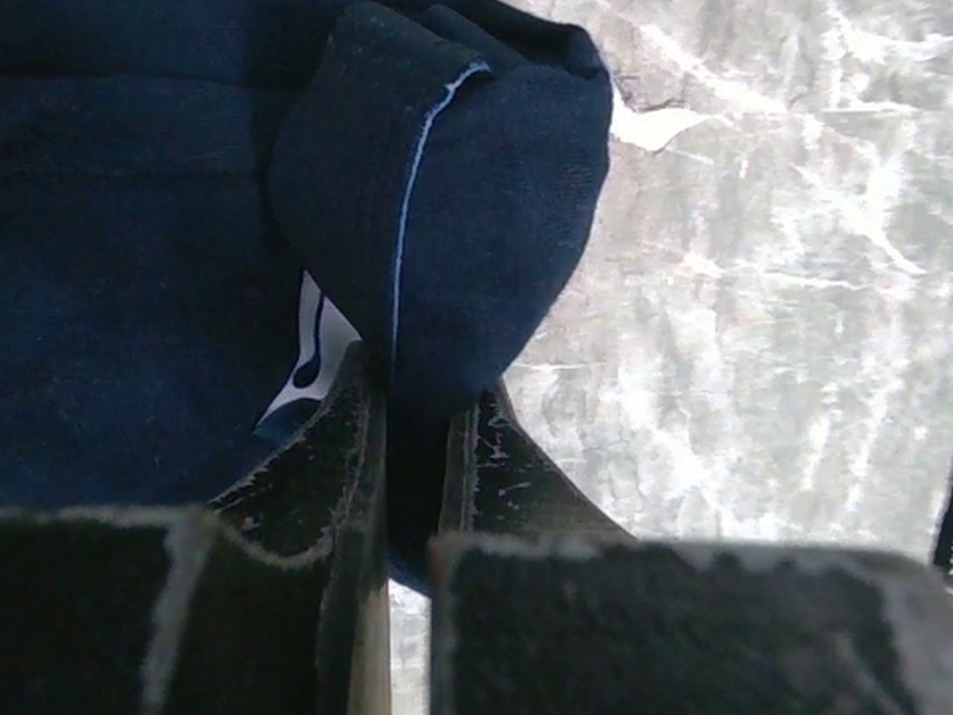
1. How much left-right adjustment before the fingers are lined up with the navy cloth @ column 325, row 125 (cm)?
left by 1.4
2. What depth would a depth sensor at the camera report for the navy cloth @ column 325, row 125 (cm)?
11.4
